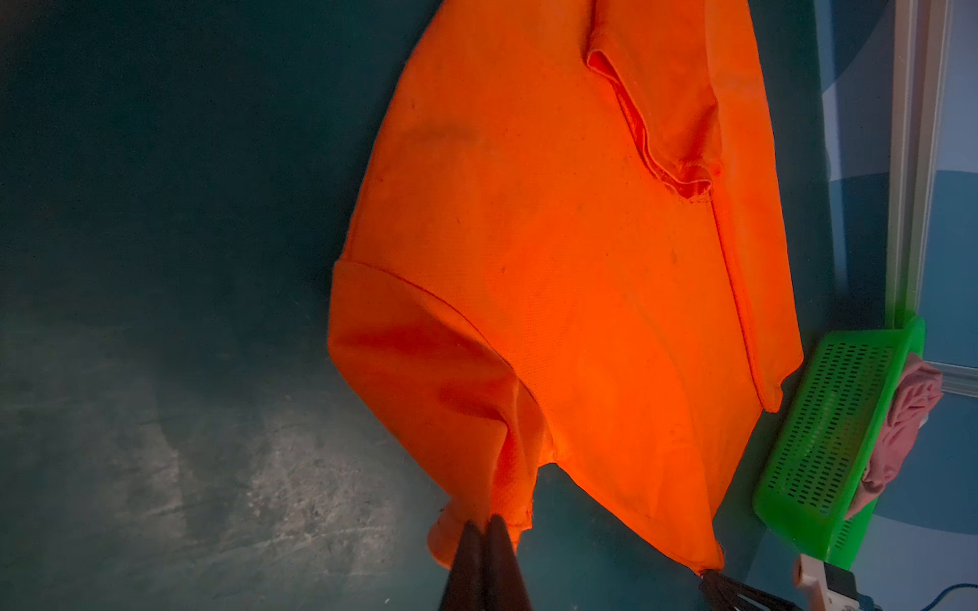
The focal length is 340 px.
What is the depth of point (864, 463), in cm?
43.1
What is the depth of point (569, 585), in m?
0.289
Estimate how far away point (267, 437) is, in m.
0.143
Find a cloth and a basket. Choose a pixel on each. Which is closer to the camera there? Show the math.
Cloth: at (562, 306), depth ≈ 21.7 cm
Basket: at (830, 431), depth ≈ 47.4 cm
Compare the depths: 21.7 < 47.4
Closer to the camera: cloth
